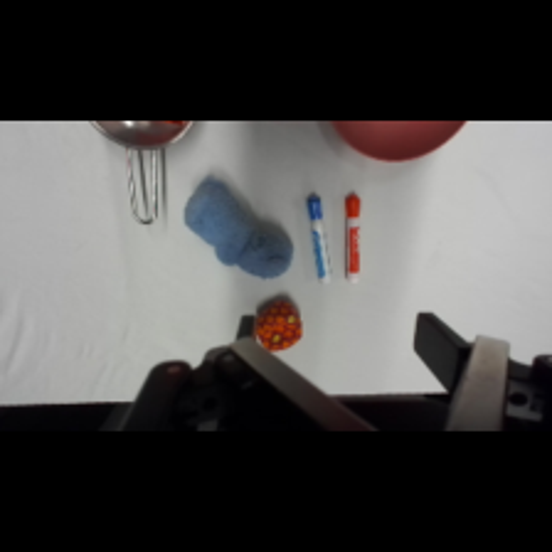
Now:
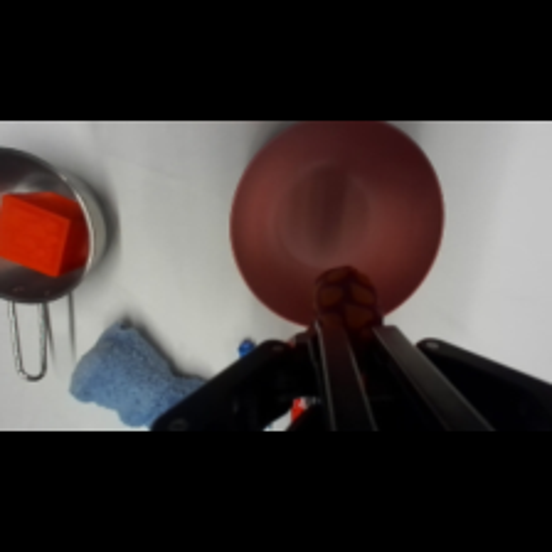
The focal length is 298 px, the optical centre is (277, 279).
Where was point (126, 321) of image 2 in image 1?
[211, 181]
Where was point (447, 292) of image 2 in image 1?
[479, 144]
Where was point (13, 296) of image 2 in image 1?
[131, 144]
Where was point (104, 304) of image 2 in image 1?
[193, 165]
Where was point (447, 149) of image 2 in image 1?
out of view
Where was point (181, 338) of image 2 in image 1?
[257, 196]
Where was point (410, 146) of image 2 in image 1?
out of view
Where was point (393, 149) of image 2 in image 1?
out of view
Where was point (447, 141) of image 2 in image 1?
out of view
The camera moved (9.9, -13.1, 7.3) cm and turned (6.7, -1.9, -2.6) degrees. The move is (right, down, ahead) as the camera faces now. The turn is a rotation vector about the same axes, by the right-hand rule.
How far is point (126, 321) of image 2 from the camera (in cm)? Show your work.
Same point in image 1: (211, 181)
Lens distortion: small
With the camera's turn undone = (211, 181) rotated by (-6.7, 1.9, 2.6) degrees = (227, 216)
Parallax in y = 216 - 321 = -105 px
Pixels from centre = 216 - 279 = -63 px
Depth = (focal length * move down - pixels from centre * move ahead) / parallax = (298 * (-13.1) - (-63) * 7.3) / (-105) = (-3903.8 - (-459.9)) / (-105) = -3443.9 / (-105) = 32.8 cm
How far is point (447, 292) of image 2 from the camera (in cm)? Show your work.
Same point in image 1: (479, 144)
Lens distortion: small
With the camera's turn undone = (479, 144) rotated by (-6.7, 1.9, 2.6) degrees = (490, 191)
Parallax in y = 191 - 292 = -101 px
Pixels from centre = 191 - 279 = -88 px
Depth = (focal length * move down - pixels from centre * move ahead) / parallax = (298 * (-13.1) - (-88) * 7.3) / (-101) = (-3903.8 - (-642.4)) / (-101) = -3261.4 / (-101) = 32.3 cm
